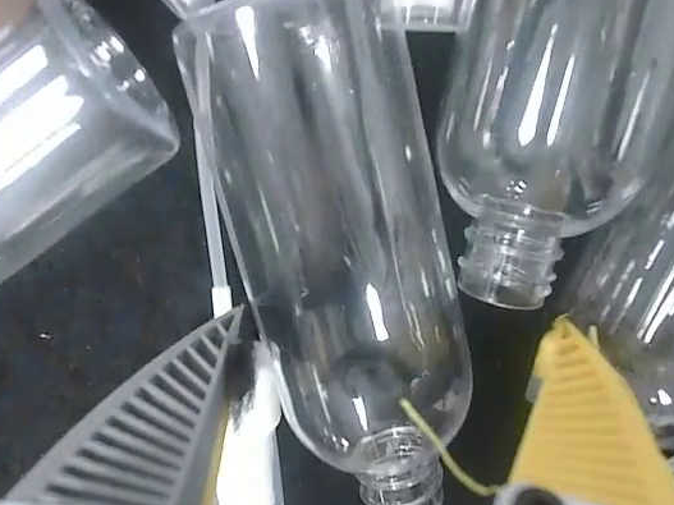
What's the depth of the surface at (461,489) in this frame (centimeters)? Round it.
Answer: 17 cm
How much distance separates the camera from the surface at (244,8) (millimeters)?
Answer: 114 mm
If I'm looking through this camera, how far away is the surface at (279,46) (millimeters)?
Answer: 116 mm
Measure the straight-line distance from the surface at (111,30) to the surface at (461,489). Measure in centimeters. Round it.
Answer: 15 cm
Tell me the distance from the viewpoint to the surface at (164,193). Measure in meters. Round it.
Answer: 0.15 m
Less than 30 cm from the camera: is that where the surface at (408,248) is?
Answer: Yes
